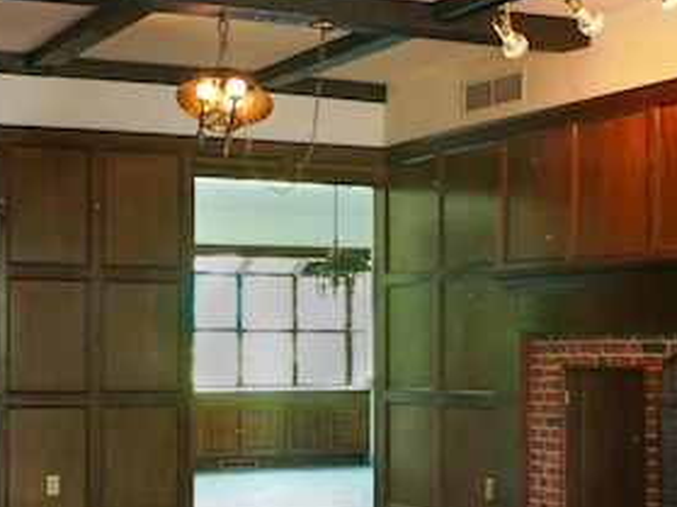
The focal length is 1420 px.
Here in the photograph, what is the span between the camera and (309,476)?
45.0 feet

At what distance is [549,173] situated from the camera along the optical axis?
849 cm

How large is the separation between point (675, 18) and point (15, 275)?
14.4ft

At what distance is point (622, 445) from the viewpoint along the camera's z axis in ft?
26.1

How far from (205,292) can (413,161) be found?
6052mm

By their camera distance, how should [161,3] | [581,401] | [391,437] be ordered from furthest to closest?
[391,437]
[581,401]
[161,3]

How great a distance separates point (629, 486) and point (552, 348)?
1057 mm

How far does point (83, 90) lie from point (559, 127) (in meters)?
3.16

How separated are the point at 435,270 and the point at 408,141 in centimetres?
96

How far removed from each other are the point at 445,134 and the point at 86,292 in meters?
2.61

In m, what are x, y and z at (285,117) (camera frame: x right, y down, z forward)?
(-0.38, -0.95, 9.98)

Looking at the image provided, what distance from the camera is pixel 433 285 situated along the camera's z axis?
9.62 meters

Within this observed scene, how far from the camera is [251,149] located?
9847 millimetres

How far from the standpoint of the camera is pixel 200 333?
15.4 meters

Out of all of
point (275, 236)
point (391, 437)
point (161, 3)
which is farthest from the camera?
point (275, 236)

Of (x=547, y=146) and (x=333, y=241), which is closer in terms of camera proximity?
(x=547, y=146)

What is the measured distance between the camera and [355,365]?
16125 mm

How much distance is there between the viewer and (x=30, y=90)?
9.25 meters

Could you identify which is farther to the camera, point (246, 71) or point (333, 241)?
point (333, 241)

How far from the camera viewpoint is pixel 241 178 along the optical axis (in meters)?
10.1

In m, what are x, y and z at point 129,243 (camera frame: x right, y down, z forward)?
(-1.41, -0.07, 9.50)

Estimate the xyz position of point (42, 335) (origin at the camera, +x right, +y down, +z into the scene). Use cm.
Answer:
(-194, 54, 921)
